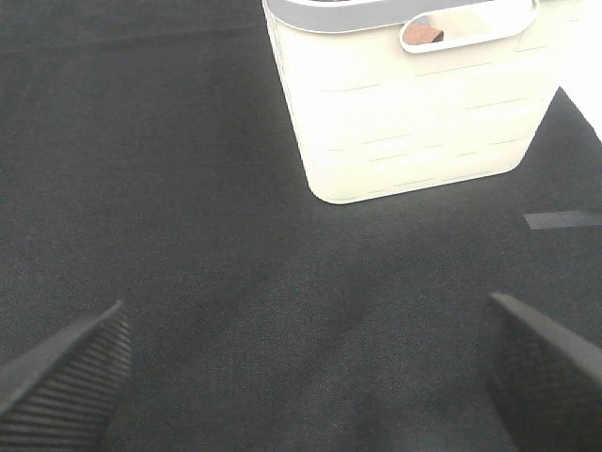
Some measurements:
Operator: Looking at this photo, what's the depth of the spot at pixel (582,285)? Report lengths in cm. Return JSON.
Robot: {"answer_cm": 38.1}
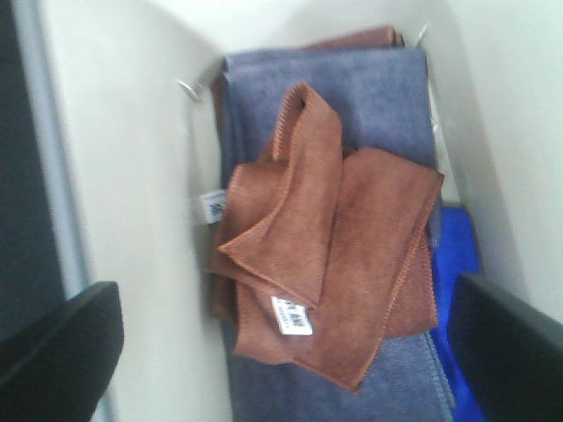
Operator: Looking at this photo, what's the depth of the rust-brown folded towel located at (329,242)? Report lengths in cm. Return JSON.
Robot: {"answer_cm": 32.1}
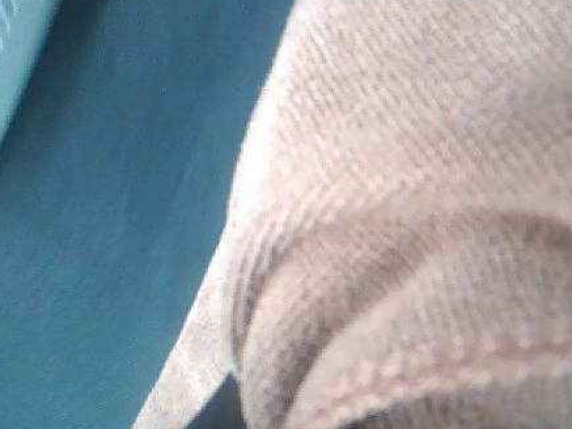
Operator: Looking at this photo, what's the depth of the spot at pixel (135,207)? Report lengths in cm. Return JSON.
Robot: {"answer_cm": 38.2}
